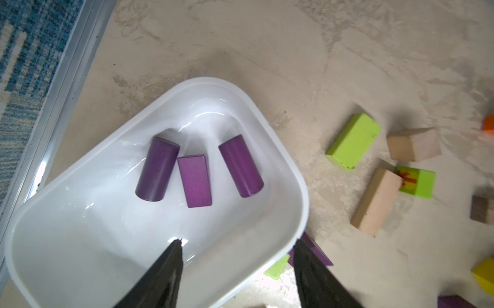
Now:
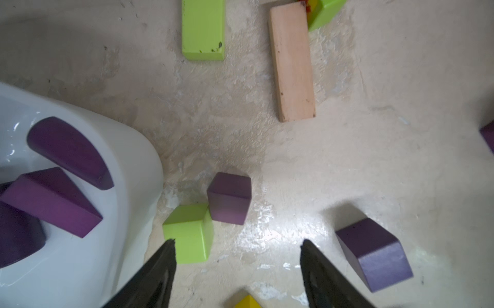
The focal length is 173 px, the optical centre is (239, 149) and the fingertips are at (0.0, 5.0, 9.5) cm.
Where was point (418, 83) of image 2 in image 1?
[424, 253]
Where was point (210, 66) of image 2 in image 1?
[334, 167]
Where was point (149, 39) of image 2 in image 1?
[312, 127]
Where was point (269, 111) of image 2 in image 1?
[348, 213]
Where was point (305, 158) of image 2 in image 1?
[350, 252]
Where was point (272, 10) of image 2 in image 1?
[386, 171]
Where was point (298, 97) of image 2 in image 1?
[373, 222]
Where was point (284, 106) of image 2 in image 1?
[363, 221]
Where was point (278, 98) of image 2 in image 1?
[360, 213]
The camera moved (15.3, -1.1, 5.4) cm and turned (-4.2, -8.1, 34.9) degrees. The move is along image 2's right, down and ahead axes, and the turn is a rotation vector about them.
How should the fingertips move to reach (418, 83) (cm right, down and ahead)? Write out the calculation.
Same point in image 1: (424, 253)
Lens distortion: small
Without the rotation = (424, 253) rotated by (4.2, 8.1, -34.9) degrees = (512, 103)
Disparity in x = 512 - 418 = 94 px
Pixels from centre = 512 - 239 = 273 px
Depth = (focal length × move right - pixels from centre × move ahead) / disparity = (173 × 15.3 - 273 × 5.4) / 94 = (2646.9 - 1474.2) / 94 = 1172.7 / 94 = 12.5 cm
Right of the camera ≈ 13.1 cm
Down from the camera ≈ -4.5 cm
Offset = (right, down, depth) - fingertips = (13.1, -4.5, 12.5) - (0.0, 5.0, 9.5) = (13.1, -9.5, 3.0) cm
Would the fingertips close on that exact spot? no
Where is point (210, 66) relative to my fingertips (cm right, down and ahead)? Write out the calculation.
Same point in image 1: (334, 167)
Lens distortion: small
Without the rotation = (334, 167) rotated by (4.2, 8.1, -34.9) degrees = (357, 85)
Disparity in x = 357 - 210 = 147 px
Pixels from centre = 357 - 239 = 118 px
Depth = (focal length × move right - pixels from centre × move ahead) / disparity = (173 × 15.3 - 118 × 5.4) / 147 = (2646.9 - 637.2) / 147 = 2009.7 / 147 = 13.7 cm
Right of the camera ≈ -2.2 cm
Down from the camera ≈ -6.1 cm
Offset = (right, down, depth) - fingertips = (-2.2, -6.1, 13.7) - (0.0, 5.0, 9.5) = (-2.2, -11.1, 4.2) cm
Would the fingertips close on that exact spot? no
